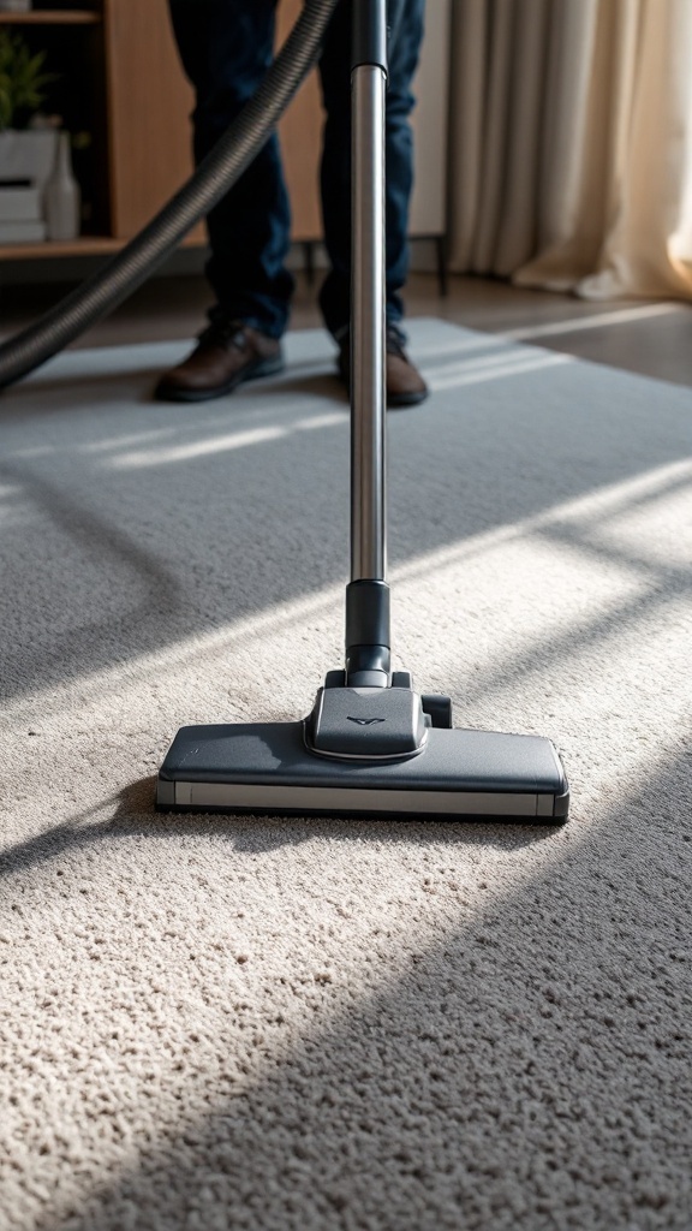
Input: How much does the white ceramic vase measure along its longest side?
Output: I'd put the white ceramic vase at 0.18 m.
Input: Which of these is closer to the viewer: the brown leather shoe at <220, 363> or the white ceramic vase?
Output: The brown leather shoe.
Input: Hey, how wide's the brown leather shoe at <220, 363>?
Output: Close to 0.09 m.
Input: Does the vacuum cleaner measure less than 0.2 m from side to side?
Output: no
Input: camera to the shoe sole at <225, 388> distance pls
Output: The shoe sole at <225, 388> sits about 2.71 m away.
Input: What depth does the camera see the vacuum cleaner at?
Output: 1.69 m, roughly.
